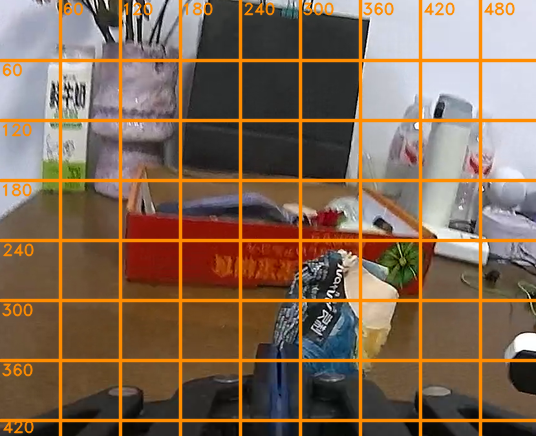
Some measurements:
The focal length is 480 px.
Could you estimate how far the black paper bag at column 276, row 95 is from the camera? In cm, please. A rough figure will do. 72 cm
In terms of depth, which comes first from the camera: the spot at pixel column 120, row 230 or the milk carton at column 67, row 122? the spot at pixel column 120, row 230
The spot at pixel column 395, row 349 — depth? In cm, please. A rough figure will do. 41 cm
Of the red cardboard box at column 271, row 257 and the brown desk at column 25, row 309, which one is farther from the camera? the red cardboard box
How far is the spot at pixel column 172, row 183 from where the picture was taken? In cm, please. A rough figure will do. 67 cm
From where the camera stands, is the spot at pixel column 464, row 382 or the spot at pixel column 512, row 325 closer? the spot at pixel column 464, row 382
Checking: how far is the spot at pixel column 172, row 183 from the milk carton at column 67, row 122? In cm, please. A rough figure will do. 22 cm
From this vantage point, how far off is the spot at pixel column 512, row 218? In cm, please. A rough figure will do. 73 cm
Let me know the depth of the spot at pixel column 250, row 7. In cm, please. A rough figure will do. 69 cm
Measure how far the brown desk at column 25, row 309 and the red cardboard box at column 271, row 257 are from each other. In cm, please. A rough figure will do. 24 cm
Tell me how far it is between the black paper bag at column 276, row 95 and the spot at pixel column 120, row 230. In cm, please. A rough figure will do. 31 cm
